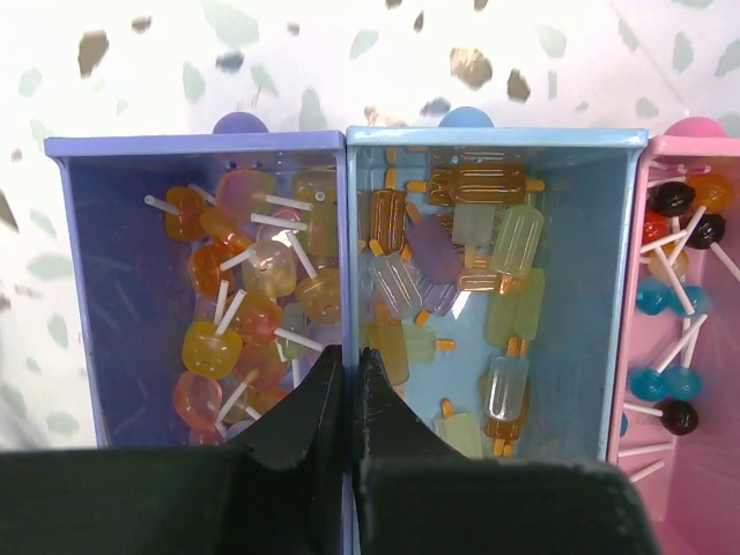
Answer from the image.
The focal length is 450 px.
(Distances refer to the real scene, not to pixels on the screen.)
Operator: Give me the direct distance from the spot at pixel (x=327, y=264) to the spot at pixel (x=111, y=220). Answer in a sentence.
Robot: The spot at pixel (x=327, y=264) and the spot at pixel (x=111, y=220) are 7.3 centimetres apart.
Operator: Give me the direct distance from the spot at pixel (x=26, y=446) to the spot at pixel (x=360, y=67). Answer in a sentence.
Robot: The spot at pixel (x=26, y=446) and the spot at pixel (x=360, y=67) are 23.7 centimetres apart.
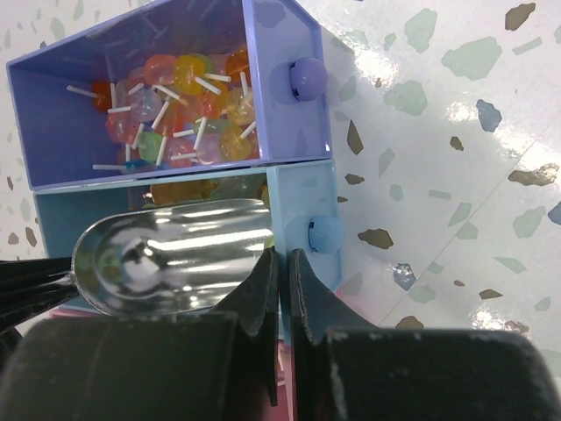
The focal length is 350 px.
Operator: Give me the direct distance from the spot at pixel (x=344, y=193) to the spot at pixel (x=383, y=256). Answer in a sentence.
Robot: The spot at pixel (x=344, y=193) and the spot at pixel (x=383, y=256) are 4.2 centimetres apart.
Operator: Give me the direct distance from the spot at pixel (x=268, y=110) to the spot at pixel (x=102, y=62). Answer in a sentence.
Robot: The spot at pixel (x=268, y=110) and the spot at pixel (x=102, y=62) are 13.3 centimetres apart.
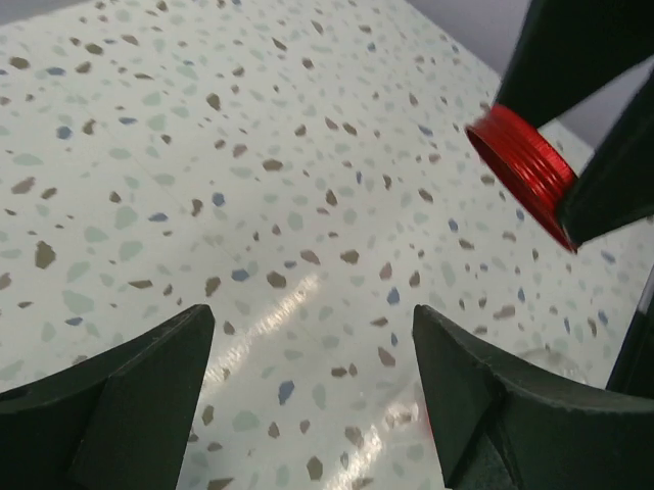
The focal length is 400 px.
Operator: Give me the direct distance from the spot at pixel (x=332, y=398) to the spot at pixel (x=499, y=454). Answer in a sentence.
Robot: The spot at pixel (x=332, y=398) and the spot at pixel (x=499, y=454) are 27.0 centimetres apart.
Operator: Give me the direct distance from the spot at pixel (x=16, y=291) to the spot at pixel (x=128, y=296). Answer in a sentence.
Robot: The spot at pixel (x=16, y=291) and the spot at pixel (x=128, y=296) are 7.9 centimetres apart.
